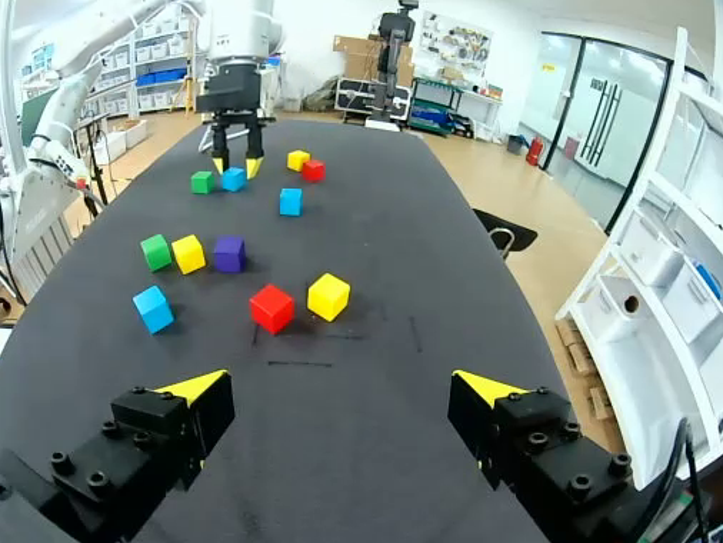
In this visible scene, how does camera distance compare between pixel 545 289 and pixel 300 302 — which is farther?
pixel 545 289

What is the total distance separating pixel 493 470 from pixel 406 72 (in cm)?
409.8

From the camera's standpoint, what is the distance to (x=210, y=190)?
1.500 feet

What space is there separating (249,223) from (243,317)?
169 mm

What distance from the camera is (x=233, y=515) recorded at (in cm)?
15.0

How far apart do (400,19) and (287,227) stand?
257.7 centimetres

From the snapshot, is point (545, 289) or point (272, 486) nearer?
point (272, 486)

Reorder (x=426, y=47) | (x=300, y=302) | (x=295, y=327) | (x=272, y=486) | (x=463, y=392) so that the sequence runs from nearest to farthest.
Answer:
(x=463, y=392)
(x=272, y=486)
(x=295, y=327)
(x=300, y=302)
(x=426, y=47)

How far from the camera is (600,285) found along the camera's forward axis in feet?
3.724

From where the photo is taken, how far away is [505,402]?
0.238ft

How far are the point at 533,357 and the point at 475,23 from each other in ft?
16.606

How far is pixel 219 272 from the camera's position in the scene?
1.074ft

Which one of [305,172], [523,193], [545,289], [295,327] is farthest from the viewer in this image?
[523,193]

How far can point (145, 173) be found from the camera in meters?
0.484

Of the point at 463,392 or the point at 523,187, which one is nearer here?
the point at 463,392

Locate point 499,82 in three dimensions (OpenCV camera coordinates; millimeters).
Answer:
(2259, -3056, 3820)

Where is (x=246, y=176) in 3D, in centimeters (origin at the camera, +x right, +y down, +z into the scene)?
(-20.1, -16.7, 48.5)

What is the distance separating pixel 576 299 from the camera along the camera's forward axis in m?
1.338

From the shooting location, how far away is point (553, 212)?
8.806 ft

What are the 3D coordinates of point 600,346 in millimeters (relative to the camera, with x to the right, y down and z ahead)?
(1208, 378, 1133)

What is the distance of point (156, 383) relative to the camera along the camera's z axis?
21.2cm

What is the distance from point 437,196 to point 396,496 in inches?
19.92

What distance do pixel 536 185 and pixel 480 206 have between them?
4.944ft
